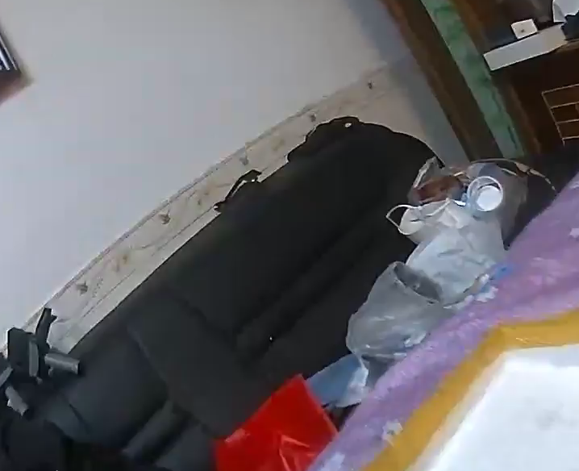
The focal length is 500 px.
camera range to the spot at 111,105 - 1359 millimeters
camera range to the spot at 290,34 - 1619 millimeters
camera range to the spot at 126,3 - 1389 millimeters
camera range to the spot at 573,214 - 331 millimeters
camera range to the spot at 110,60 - 1363 millimeters
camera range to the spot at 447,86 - 1589 millimeters
